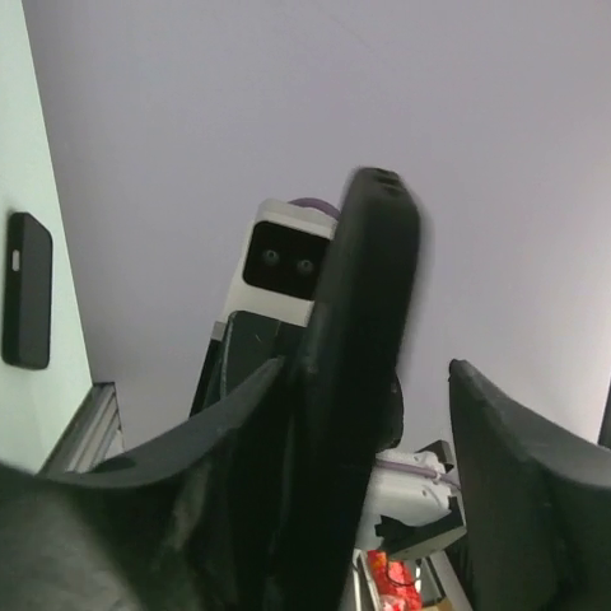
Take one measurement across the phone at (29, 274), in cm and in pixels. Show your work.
Actual size ≈ 15.4 cm
Edges: (25, 368), (32, 215)
Apparent size = √((32 − 25)² + (368 − 215)²) = 153 px
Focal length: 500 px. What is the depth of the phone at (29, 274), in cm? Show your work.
Depth = focal length × actual size / apparent size = 500 × 15.4 / 153 = 50.3 cm
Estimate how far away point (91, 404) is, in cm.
70.5
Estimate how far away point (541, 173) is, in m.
0.832
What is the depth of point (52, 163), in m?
0.643
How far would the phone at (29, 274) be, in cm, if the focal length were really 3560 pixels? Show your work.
Depth = focal length × actual size / apparent size = 3560 × 15.4 / 153 = 358.3 cm
